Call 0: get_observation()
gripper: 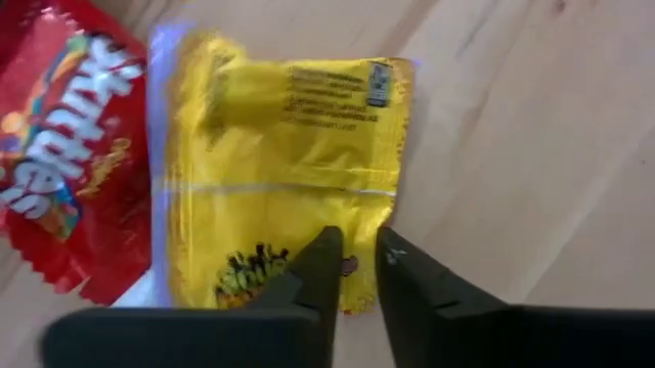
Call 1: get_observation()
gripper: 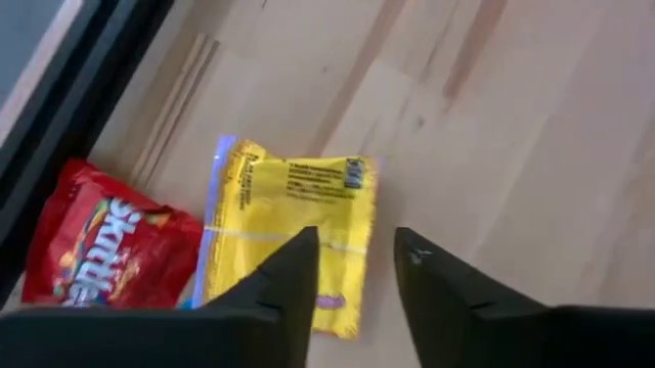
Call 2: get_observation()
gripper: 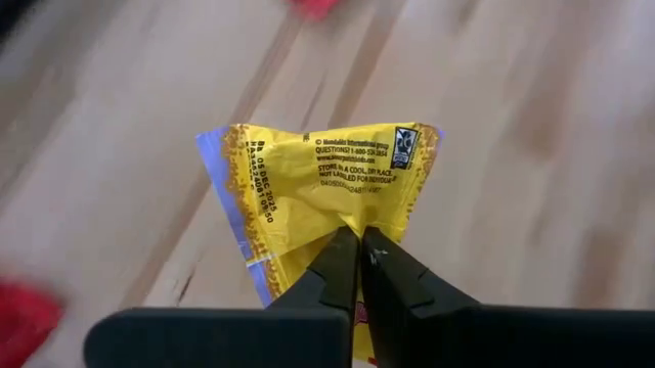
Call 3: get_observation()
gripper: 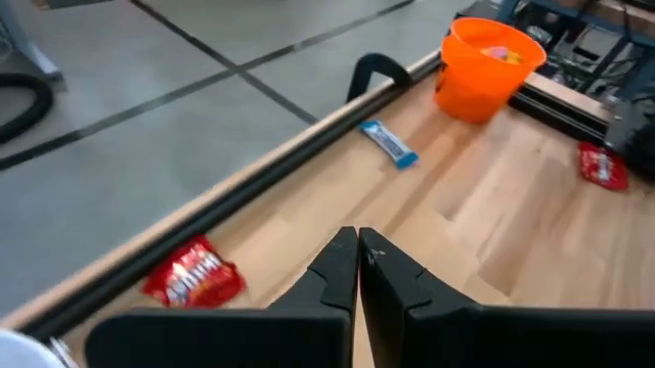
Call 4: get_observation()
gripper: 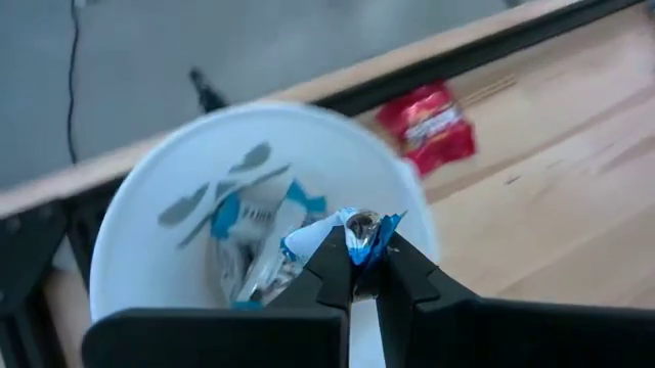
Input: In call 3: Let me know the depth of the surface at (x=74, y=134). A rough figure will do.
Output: Approximately 153 centimetres.
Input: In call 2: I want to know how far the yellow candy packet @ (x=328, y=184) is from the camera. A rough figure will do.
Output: I'd estimate 10 centimetres.
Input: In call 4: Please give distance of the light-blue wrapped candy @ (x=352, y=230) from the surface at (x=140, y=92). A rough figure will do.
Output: 128 centimetres or so.
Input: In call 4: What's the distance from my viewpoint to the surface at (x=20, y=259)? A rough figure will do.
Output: The surface at (x=20, y=259) sits about 21 centimetres away.
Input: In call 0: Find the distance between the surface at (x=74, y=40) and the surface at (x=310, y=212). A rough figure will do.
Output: It's about 8 centimetres.
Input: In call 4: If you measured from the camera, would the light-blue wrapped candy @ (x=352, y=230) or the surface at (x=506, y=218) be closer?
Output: Going with the light-blue wrapped candy @ (x=352, y=230).
